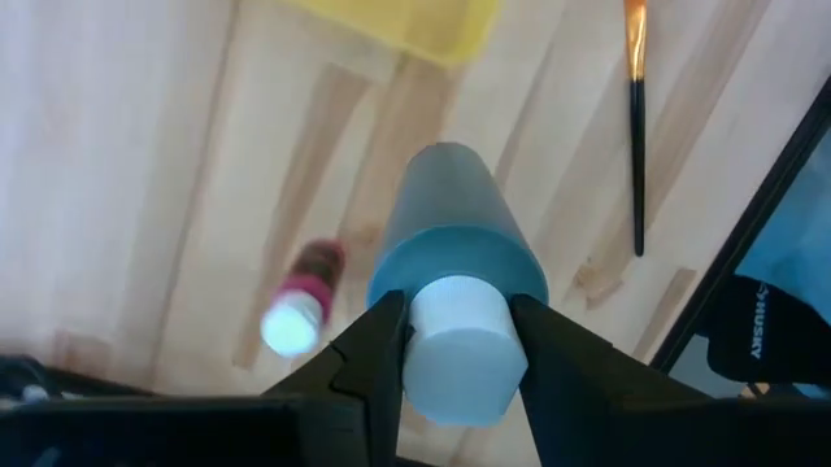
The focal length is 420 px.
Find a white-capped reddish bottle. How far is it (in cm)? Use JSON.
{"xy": [295, 318], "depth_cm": 20.8}
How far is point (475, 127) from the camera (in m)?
0.278
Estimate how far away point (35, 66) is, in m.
0.252
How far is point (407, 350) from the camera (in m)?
0.088
